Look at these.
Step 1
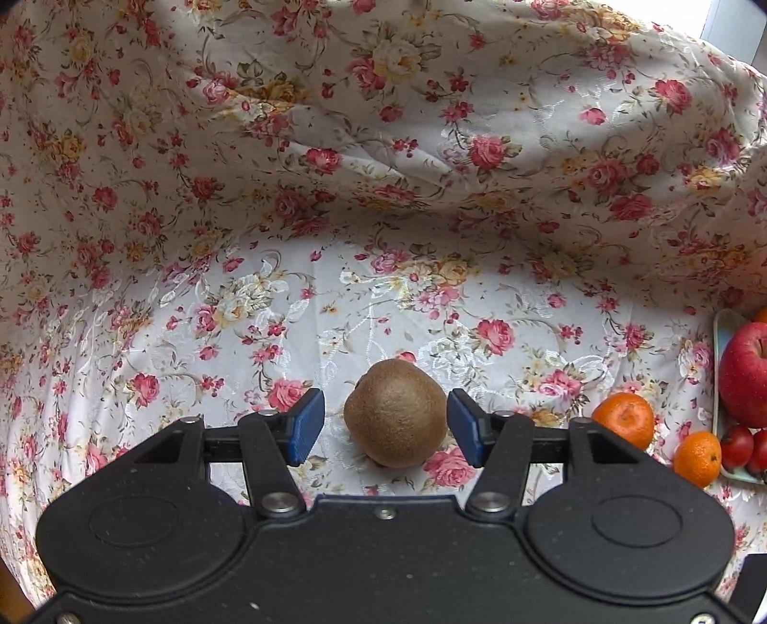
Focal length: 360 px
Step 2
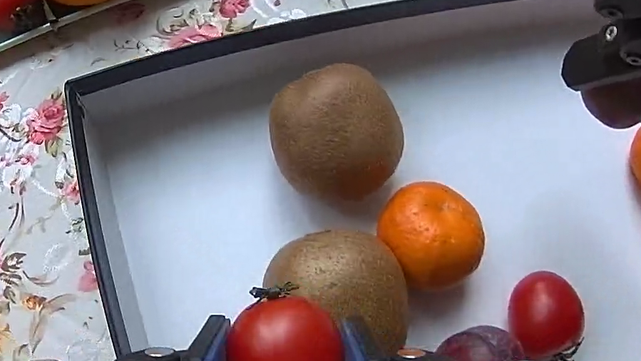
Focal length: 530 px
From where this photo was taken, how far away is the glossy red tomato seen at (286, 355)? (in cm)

~12.6 cm.

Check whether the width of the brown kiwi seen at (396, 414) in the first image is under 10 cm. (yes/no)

Yes.

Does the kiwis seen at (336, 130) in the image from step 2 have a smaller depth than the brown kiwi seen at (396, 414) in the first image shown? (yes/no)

No.

